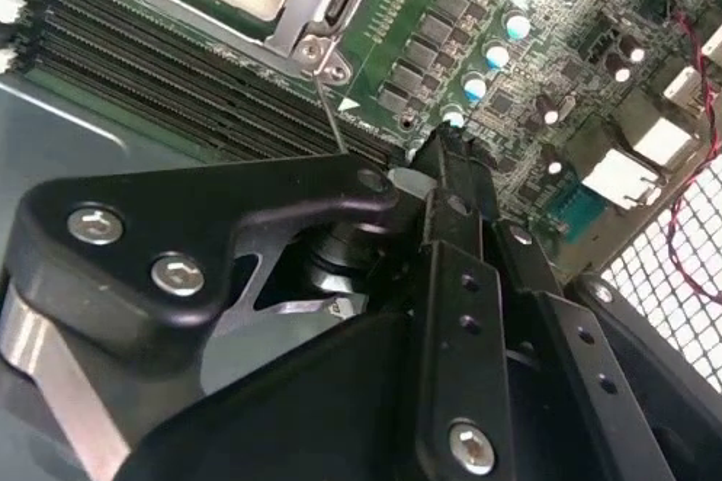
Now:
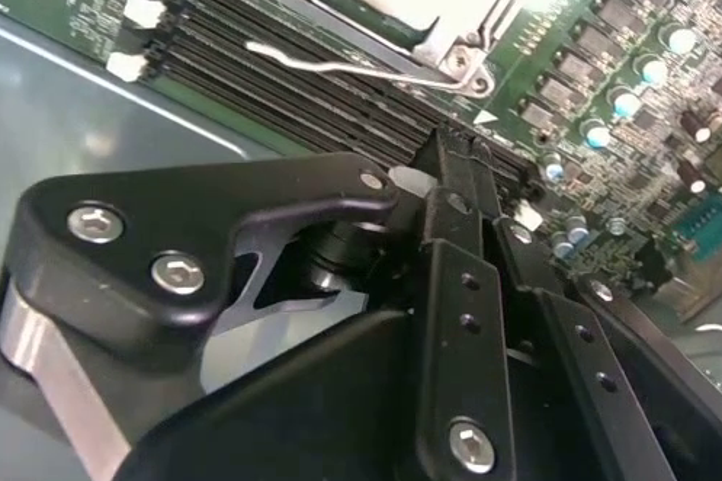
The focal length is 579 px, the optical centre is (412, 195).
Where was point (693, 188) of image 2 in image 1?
[551, 169]
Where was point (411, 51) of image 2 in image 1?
[263, 41]
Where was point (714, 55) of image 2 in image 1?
[557, 40]
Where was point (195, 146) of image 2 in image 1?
[74, 135]
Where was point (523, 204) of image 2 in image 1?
hidden
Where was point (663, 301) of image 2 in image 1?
hidden
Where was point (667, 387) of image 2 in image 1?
on the gripper
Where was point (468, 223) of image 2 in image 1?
on the gripper
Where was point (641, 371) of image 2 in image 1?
on the gripper
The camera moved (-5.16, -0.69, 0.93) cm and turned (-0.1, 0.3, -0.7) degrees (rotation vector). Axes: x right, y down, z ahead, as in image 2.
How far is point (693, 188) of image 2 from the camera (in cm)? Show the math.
Same point in image 1: (551, 169)
Lens distortion: small
With the camera's turn undone = (551, 169) rotated by (0.1, -0.3, 0.7) degrees = (548, 170)
Disparity in x = 548 - 693 = -145 px
Pixels from centre = 548 - 412 = 136 px
Depth = (focal length × move right - pixels from centre × move ahead) / disparity = (579 × (-5.16) - 136 × 0.93) / (-145) = (-2987.64 - 126.48) / (-145) = -3114.12 / (-145) = 21.5 cm
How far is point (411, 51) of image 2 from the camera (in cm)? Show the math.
Same point in image 1: (263, 41)
Lens distortion: small
With the camera's turn undone = (263, 41) rotated by (0.1, -0.3, 0.7) degrees = (262, 38)
Disparity in x = 262 - 411 = -149 px
Pixels from centre = 262 - 412 = -150 px
Depth = (focal length × move right - pixels from centre × move ahead) / disparity = (579 × (-5.16) - (-150) × 0.93) / (-149) = (-2987.64 - (-139.5)) / (-149) = -2848.14 / (-149) = 19.1 cm
